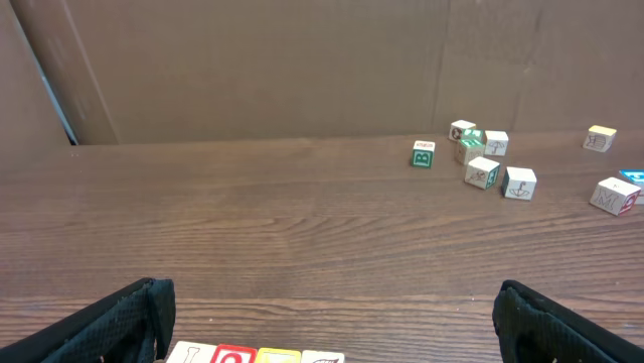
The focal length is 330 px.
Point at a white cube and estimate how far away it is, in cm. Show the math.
Position in the image: (519, 179)
Edge pixels: (504, 181), (534, 185)
Span in the image = √((534 − 504)² + (185 − 181)²) = 30 px
Real span ≈ 3.5 cm
Distance = focal length × real span ÷ span in the image = 330 × 3.5 ÷ 30 = 38.5 cm
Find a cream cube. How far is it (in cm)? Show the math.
Position in the image: (616, 193)
Edge pixels: (608, 210), (622, 180)
Span in the image = √((622 − 608)² + (210 − 180)²) = 33 px
Real span ≈ 3.8 cm
Distance = focal length × real span ÷ span in the image = 330 × 3.8 ÷ 33 = 38.0 cm
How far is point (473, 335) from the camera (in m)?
0.257
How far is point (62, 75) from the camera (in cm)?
60.9
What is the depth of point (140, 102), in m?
0.623
